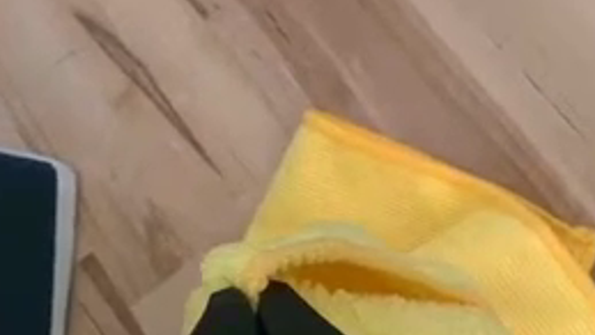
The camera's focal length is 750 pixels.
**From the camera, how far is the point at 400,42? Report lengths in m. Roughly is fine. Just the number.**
0.30

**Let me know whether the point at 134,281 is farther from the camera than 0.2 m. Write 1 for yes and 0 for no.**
1

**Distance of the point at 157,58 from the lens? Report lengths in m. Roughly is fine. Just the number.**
0.32

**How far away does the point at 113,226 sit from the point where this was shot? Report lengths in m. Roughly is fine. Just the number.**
0.33

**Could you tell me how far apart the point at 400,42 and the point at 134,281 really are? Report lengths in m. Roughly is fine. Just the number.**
0.15

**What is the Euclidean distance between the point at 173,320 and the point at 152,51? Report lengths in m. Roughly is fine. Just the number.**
0.12

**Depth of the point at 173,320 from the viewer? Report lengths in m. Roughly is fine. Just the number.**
0.32

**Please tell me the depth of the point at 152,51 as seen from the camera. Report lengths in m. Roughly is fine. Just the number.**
0.32

